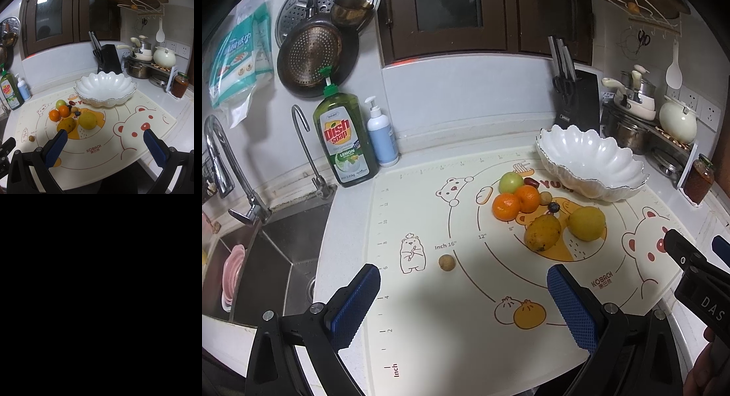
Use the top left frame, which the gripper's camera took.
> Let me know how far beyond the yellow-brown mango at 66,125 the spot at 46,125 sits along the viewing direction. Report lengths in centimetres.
My estimate is 4.3 cm.
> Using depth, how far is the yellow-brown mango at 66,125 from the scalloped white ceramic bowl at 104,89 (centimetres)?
Roughly 29.4 cm.
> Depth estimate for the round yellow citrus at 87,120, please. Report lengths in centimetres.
27.7 cm, roughly.
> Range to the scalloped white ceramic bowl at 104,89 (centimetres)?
Roughly 49.8 cm from the viewpoint.
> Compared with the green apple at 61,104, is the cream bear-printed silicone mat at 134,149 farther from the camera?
nope
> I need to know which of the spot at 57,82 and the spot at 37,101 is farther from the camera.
It would be the spot at 57,82.
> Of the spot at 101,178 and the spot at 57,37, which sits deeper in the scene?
The spot at 57,37 is farther.
